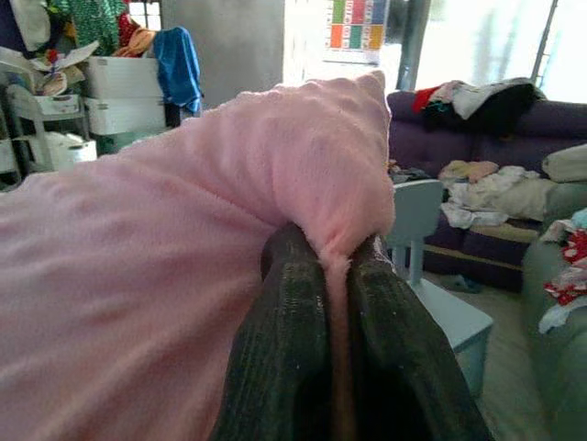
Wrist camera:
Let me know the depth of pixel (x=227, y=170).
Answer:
11.5 centimetres.
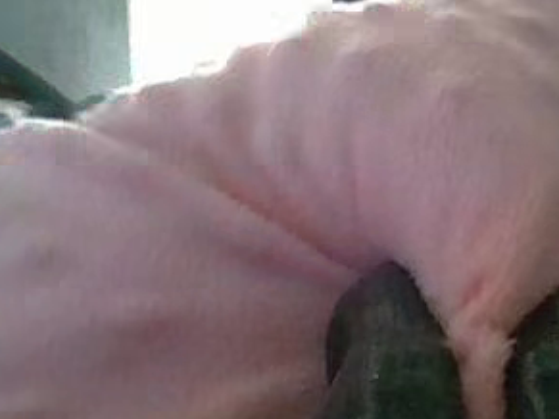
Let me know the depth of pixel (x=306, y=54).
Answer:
12.9 centimetres.
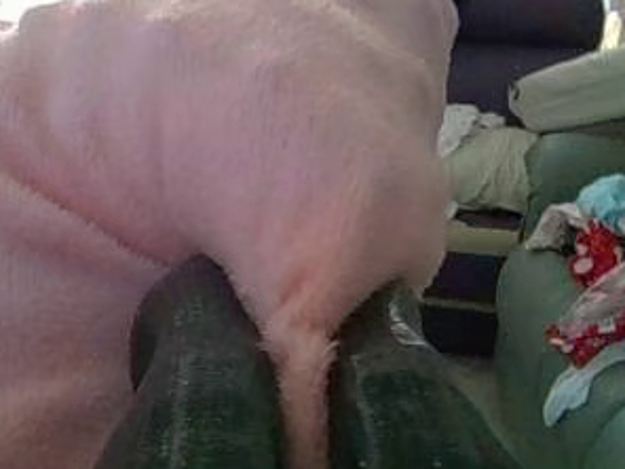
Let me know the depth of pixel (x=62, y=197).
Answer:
11.3 centimetres.
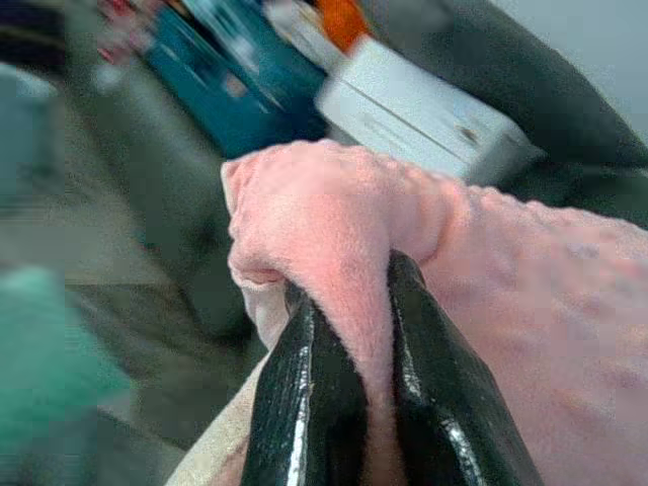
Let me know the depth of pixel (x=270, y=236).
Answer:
8.1 centimetres.
